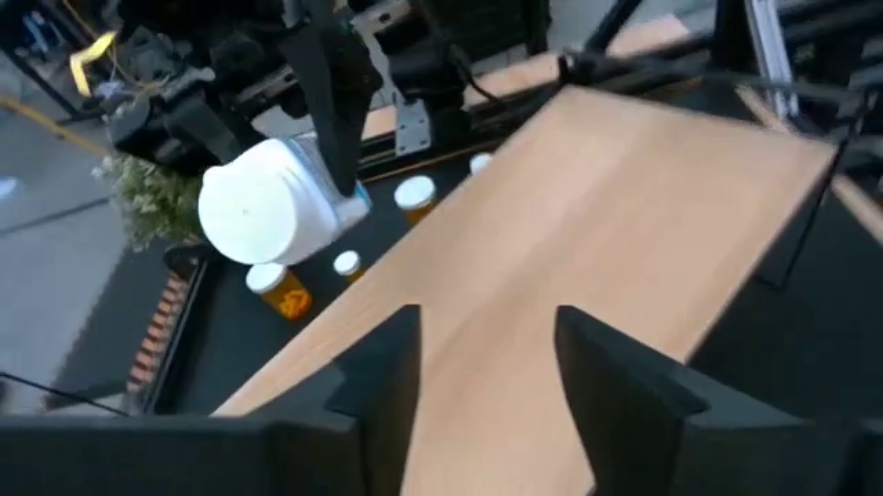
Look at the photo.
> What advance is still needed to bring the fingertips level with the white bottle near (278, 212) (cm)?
9.5 cm
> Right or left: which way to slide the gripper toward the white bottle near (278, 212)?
left
